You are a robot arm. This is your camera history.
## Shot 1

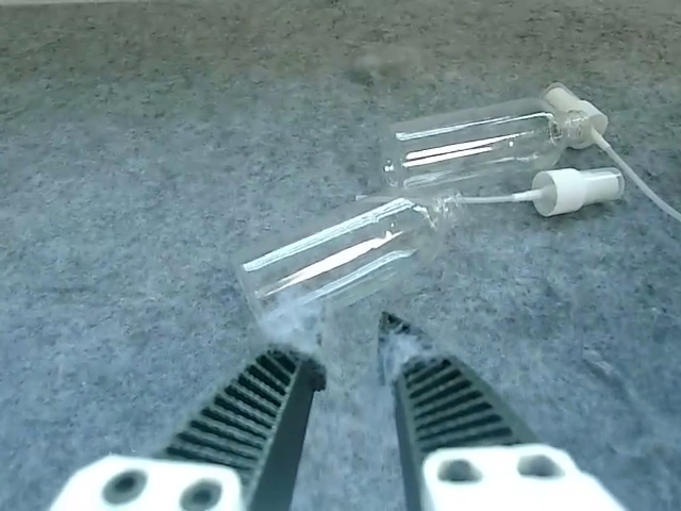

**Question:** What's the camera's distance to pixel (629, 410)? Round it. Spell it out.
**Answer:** nineteen centimetres

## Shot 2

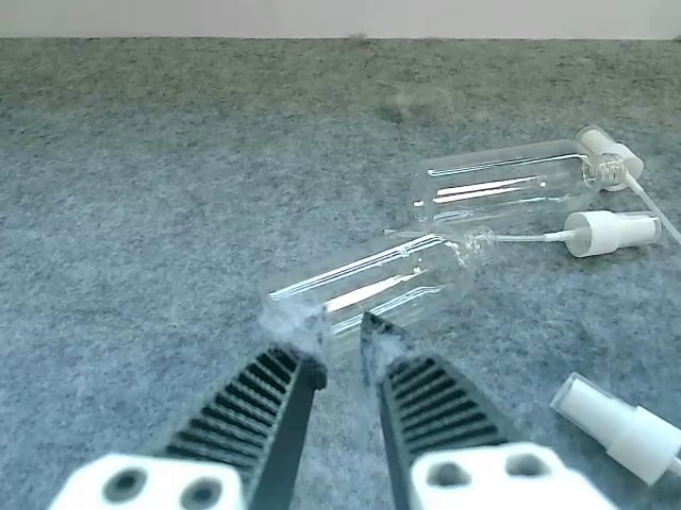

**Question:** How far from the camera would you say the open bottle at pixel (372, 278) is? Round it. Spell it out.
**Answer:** twenty-five centimetres

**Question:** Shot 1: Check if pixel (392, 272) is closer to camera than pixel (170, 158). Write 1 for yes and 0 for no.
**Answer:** 1

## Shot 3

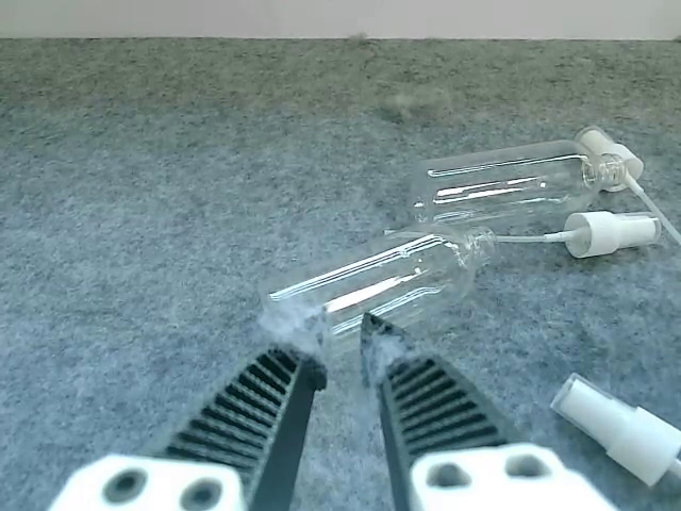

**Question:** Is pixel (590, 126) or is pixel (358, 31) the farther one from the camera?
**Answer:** pixel (358, 31)

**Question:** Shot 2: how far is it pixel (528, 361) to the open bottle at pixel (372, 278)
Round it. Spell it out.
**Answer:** eight centimetres

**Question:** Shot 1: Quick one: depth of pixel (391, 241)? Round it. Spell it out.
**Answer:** twenty-five centimetres

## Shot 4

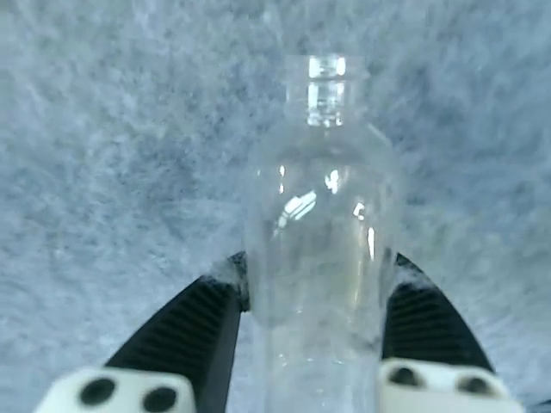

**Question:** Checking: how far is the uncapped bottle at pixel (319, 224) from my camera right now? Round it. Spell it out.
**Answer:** twelve centimetres

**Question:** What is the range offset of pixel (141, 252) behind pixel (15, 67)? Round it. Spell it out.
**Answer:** four centimetres

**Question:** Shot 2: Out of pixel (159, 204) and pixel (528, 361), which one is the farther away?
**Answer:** pixel (159, 204)

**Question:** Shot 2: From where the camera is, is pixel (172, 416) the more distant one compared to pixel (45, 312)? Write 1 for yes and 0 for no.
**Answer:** 0

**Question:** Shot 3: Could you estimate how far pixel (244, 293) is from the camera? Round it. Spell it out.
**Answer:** twenty-four centimetres

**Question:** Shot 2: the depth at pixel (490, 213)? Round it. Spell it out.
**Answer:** twenty-eight centimetres

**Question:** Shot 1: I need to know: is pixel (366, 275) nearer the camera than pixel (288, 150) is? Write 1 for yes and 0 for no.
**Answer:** 1

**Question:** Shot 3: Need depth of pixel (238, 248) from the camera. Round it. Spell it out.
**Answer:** twenty-seven centimetres

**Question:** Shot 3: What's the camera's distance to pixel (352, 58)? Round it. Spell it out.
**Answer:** forty centimetres

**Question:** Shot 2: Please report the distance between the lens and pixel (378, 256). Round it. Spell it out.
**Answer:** twenty-five centimetres

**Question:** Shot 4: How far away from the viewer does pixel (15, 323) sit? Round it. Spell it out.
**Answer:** sixteen centimetres

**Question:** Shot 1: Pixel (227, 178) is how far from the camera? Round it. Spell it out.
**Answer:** twenty-nine centimetres

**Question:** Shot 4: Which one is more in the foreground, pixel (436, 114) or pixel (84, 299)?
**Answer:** pixel (436, 114)

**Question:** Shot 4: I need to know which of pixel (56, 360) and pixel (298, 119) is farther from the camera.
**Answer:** pixel (56, 360)

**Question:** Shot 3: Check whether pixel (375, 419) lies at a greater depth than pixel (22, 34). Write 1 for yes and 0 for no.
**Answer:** 0

